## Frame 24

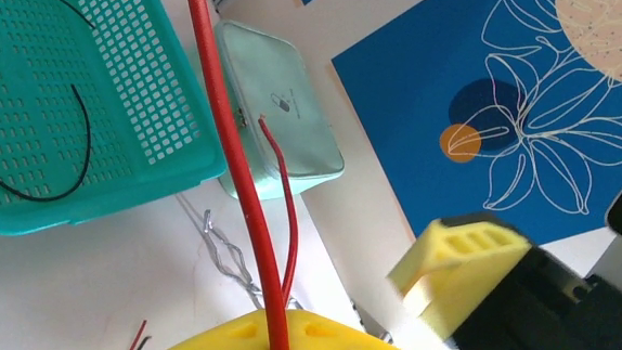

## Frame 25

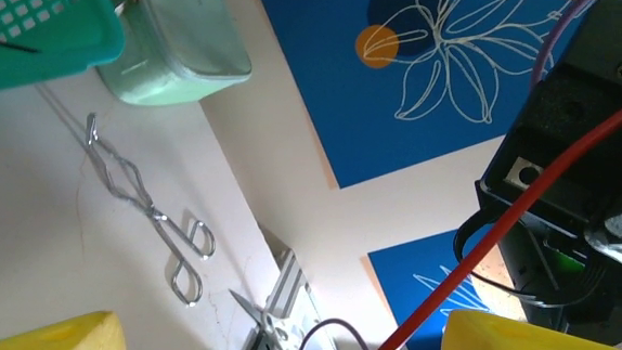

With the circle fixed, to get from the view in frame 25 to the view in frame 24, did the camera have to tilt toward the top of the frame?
Yes.

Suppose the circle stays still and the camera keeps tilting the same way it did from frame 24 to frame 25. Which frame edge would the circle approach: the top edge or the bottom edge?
The top edge.

